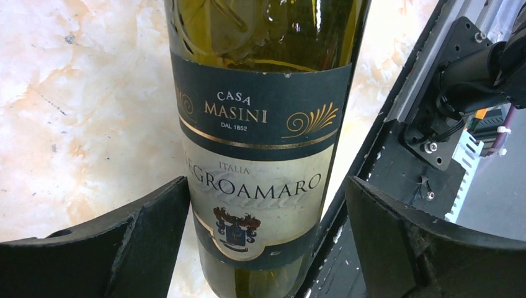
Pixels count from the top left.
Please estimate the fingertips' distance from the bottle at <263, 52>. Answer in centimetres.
8.5 centimetres
